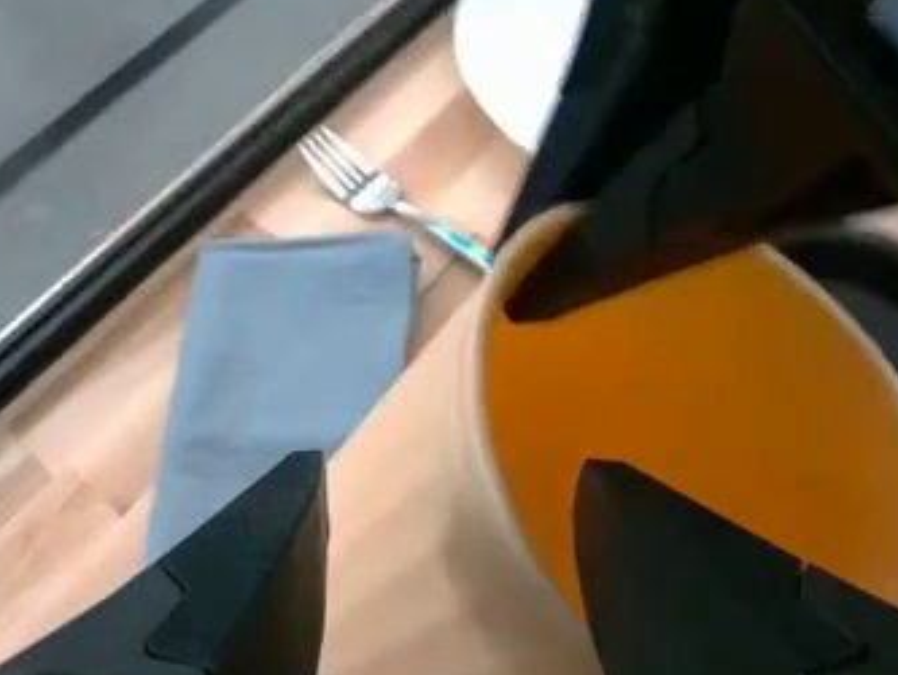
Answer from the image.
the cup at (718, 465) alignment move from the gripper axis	58 mm to the right, then 27 mm down
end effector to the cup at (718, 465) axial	57 mm
